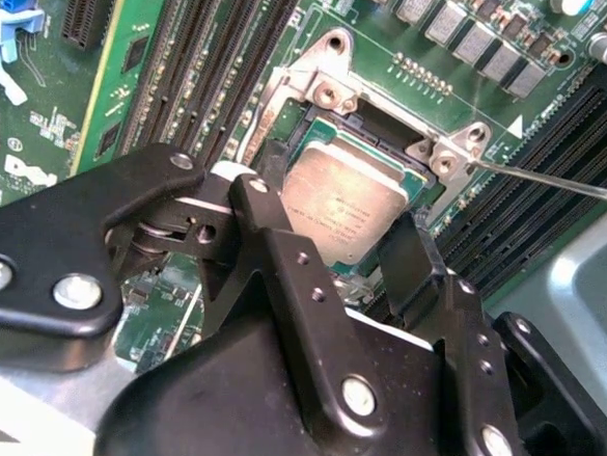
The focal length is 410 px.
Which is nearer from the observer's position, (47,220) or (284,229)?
(47,220)

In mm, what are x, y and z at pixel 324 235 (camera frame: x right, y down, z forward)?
(8, 3, 154)

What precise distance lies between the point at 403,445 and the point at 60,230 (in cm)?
6.6

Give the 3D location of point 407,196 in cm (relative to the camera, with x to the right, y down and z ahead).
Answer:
(3.7, -1.1, 14.4)

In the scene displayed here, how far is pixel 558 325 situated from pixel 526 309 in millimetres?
16

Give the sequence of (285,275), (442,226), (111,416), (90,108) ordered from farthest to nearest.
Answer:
(442,226) → (90,108) → (285,275) → (111,416)

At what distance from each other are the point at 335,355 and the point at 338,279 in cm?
10.6

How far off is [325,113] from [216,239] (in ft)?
0.184

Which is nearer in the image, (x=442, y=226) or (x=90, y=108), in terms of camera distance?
(x=90, y=108)

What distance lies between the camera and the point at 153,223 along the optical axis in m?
0.099

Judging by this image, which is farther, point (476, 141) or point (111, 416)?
point (476, 141)

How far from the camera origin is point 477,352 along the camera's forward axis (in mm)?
88

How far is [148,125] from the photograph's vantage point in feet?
0.449

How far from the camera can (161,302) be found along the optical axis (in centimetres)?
19.3

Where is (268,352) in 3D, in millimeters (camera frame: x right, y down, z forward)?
(-6, 21, 69)

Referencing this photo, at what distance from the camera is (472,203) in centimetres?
15.2

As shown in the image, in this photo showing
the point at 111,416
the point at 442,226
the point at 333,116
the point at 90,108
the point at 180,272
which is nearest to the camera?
the point at 111,416

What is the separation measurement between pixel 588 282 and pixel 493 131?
0.072 metres

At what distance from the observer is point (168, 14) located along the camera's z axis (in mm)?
117

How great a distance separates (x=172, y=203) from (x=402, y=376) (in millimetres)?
63

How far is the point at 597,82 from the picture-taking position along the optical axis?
12.0 centimetres

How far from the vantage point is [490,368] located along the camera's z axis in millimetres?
86

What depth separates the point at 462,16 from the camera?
0.110 m
